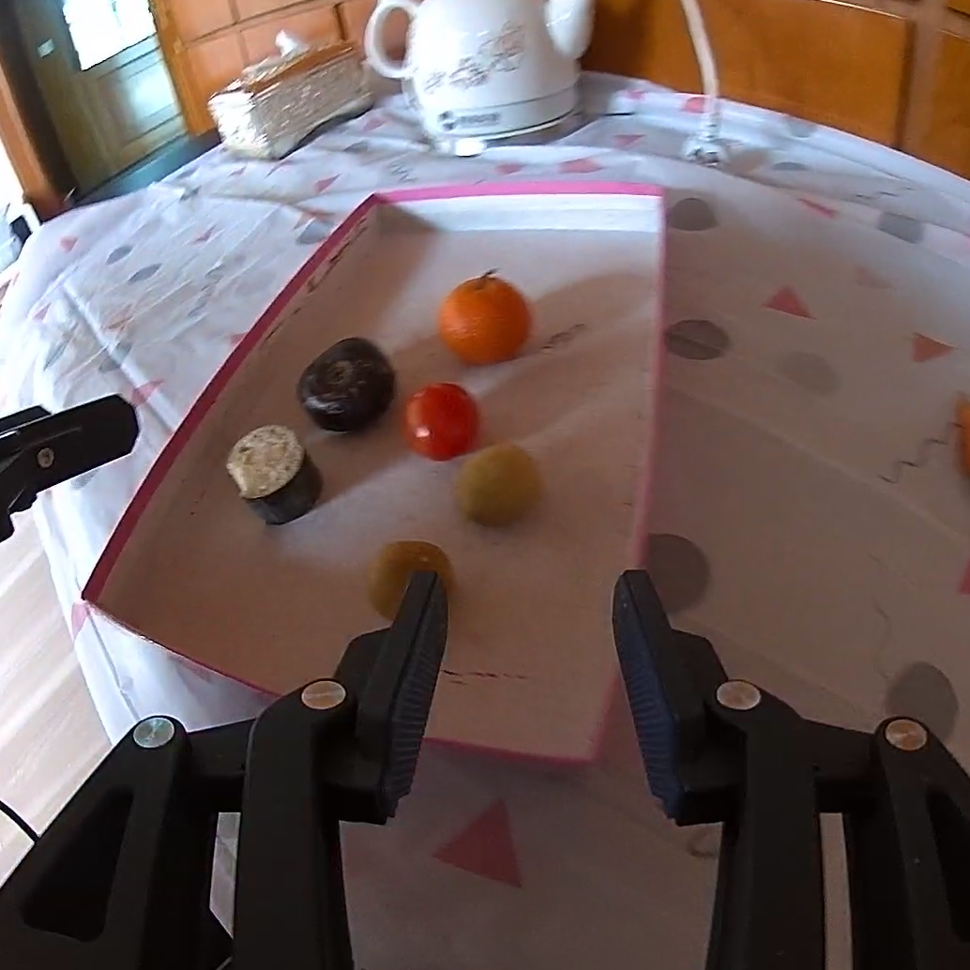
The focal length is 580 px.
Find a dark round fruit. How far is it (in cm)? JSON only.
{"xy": [345, 382], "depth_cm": 22.7}
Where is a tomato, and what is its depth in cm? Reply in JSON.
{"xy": [442, 417], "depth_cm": 20.8}
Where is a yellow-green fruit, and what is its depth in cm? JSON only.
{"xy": [497, 484], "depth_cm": 18.8}
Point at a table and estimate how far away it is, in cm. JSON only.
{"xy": [869, 301], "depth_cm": 27.4}
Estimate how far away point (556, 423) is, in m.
0.229
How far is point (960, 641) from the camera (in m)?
0.151
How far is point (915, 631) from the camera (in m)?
0.158
